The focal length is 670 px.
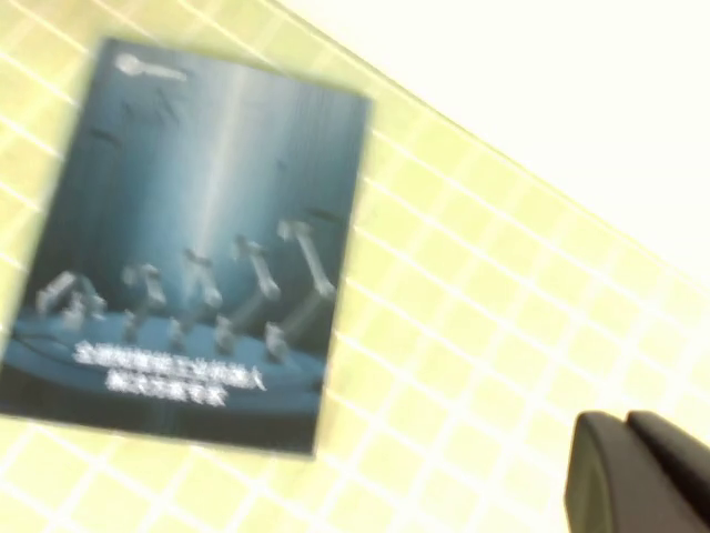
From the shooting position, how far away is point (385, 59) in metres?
0.56

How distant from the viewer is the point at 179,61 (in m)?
0.54

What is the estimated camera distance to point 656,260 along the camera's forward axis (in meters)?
0.59

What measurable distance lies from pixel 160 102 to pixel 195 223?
0.10 meters

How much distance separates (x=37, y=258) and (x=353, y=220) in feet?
0.76

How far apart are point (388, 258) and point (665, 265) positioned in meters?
0.25

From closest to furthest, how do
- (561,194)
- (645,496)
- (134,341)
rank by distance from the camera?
(645,496)
(134,341)
(561,194)

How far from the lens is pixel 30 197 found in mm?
483

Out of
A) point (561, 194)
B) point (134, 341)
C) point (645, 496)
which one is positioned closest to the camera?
point (645, 496)

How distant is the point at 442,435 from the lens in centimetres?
50.3

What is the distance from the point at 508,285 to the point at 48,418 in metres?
0.35

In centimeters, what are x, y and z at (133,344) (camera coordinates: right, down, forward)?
(-15.2, 4.4, 46.7)

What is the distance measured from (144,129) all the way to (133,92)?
3.2 centimetres

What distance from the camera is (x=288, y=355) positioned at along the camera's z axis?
0.49 meters

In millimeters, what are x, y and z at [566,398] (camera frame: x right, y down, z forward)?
(168, 92, 533)

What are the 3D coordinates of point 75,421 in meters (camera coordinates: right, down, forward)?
(-0.183, 0.092, 0.447)

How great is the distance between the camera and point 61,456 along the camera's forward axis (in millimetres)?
441

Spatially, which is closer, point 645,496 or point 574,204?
point 645,496

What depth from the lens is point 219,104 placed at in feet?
1.75

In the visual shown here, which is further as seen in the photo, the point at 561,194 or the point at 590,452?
the point at 561,194

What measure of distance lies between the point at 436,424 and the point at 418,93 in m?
0.28

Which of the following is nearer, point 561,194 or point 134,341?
point 134,341

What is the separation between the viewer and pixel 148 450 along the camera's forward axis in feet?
1.49
